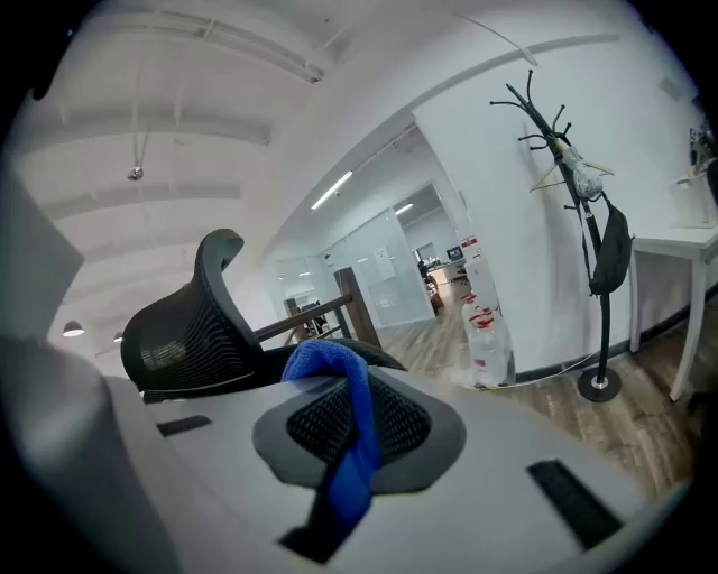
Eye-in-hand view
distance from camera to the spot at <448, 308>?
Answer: 3.36 m
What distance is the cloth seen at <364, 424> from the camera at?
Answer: 0.09 m
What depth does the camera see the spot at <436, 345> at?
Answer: 2.05 m
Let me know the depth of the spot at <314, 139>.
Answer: 1.45 m
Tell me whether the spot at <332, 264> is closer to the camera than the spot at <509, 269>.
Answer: Nope
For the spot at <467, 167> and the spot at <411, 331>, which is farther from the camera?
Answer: The spot at <411, 331>
